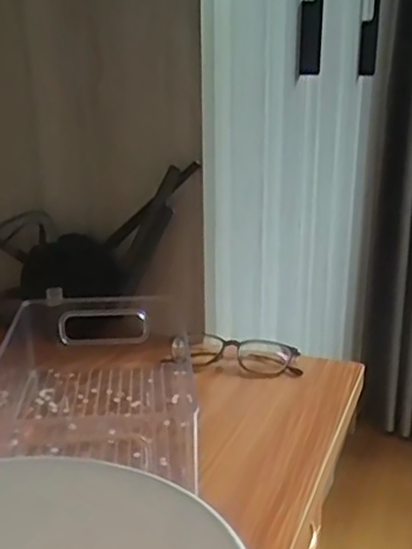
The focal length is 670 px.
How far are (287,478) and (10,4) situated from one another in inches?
21.60

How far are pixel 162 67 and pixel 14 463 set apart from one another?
0.48m

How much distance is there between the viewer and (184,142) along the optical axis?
690 millimetres

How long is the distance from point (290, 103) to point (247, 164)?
0.625 feet

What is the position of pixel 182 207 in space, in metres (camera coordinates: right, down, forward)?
(-0.024, -0.067, 0.702)

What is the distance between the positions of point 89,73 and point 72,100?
3.8 centimetres

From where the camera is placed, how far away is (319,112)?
44.02 inches

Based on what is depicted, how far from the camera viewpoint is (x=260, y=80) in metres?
0.84

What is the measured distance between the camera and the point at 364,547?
1.45 metres

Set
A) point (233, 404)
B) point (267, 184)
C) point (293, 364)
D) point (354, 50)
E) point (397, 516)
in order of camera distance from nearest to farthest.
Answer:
point (233, 404), point (293, 364), point (267, 184), point (354, 50), point (397, 516)

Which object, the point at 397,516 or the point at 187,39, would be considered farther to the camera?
the point at 397,516

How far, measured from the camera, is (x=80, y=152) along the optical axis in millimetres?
754

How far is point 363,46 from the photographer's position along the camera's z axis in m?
1.35

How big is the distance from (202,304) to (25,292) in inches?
7.93

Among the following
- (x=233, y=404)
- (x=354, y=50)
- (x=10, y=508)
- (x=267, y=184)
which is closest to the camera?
(x=10, y=508)

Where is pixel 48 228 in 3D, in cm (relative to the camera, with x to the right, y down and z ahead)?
(-17.1, -4.9, 76.0)

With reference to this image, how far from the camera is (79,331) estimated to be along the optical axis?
2.297 feet

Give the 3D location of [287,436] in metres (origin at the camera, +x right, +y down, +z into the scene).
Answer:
(0.068, 0.135, 0.549)

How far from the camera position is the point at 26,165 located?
79.1 centimetres

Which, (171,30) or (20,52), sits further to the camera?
(20,52)

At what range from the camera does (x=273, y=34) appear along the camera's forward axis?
873 millimetres

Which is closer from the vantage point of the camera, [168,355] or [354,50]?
[168,355]

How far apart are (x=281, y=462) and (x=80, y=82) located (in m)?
0.44
